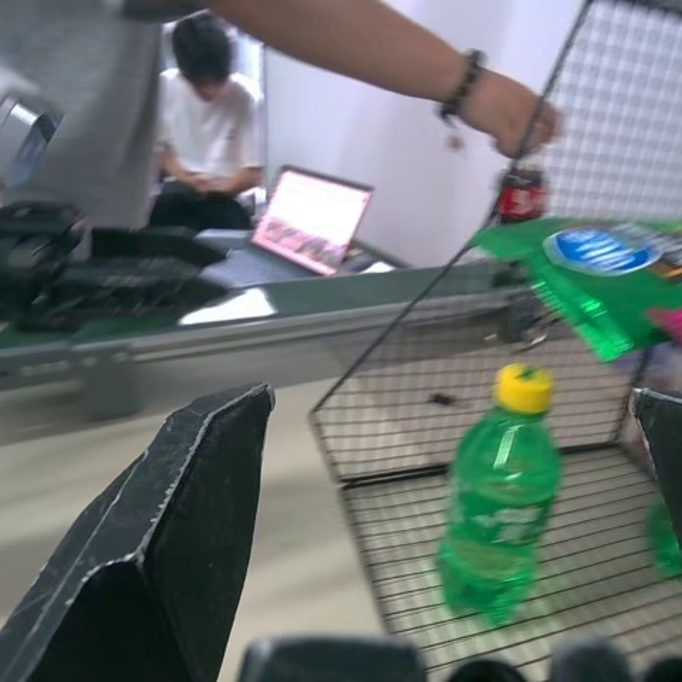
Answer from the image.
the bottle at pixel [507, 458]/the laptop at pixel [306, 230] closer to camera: The bottle.
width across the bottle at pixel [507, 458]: 59 millimetres.
